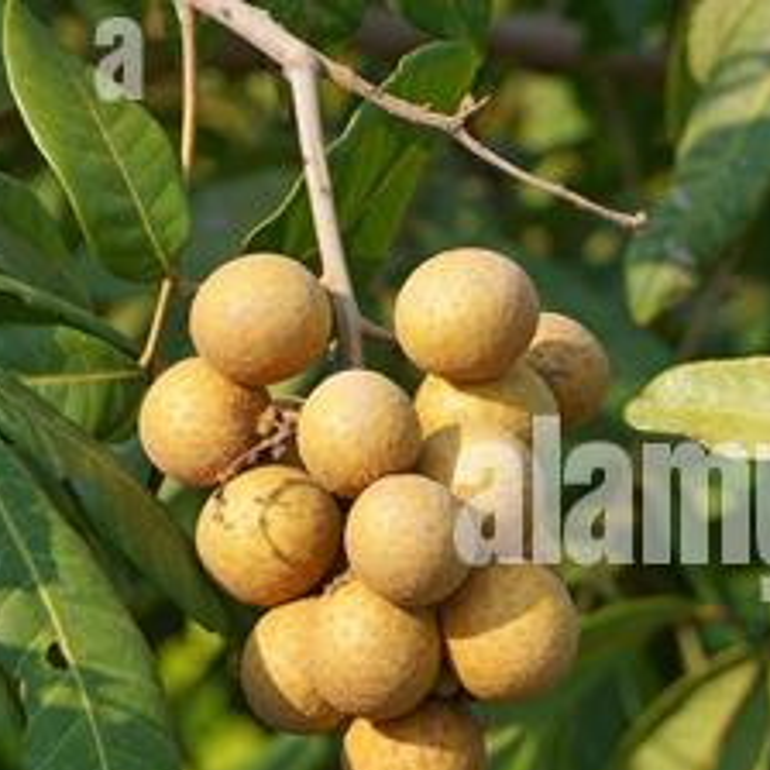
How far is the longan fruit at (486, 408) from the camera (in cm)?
77.7
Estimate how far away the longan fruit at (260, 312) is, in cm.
76.8
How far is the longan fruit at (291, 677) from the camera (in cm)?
77.9
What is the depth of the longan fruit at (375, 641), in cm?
76.0
